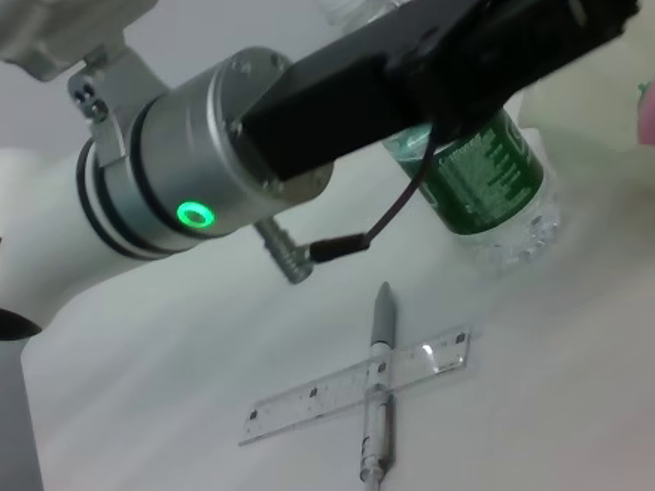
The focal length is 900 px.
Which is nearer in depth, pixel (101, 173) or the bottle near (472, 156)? Pixel (101, 173)
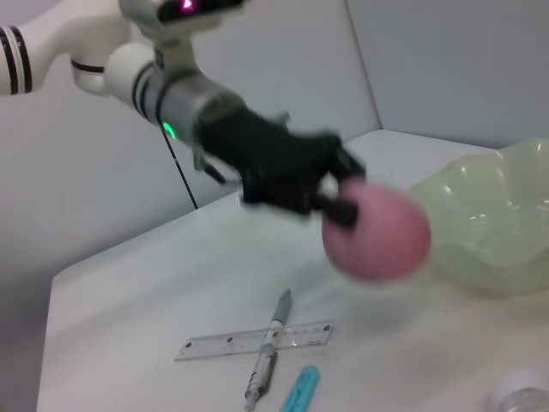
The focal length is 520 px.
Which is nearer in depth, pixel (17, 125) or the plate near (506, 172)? The plate near (506, 172)
